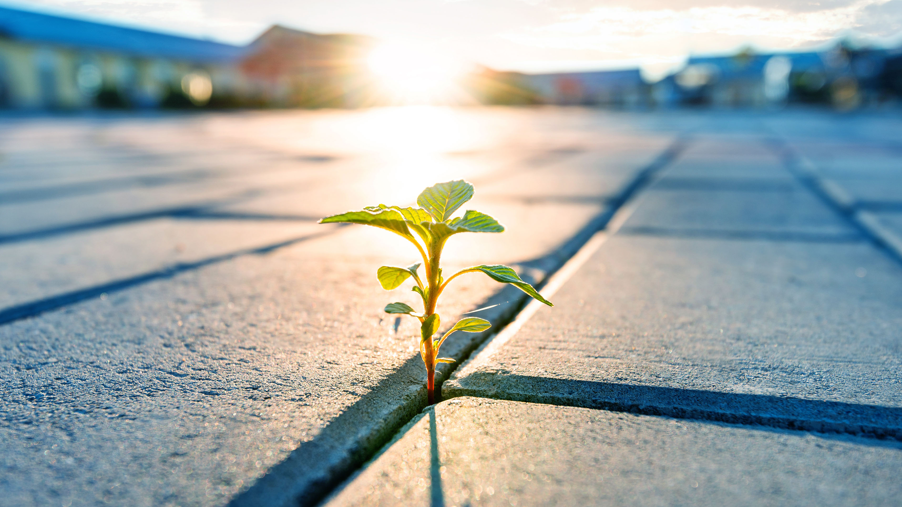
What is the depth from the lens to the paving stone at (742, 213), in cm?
53.1
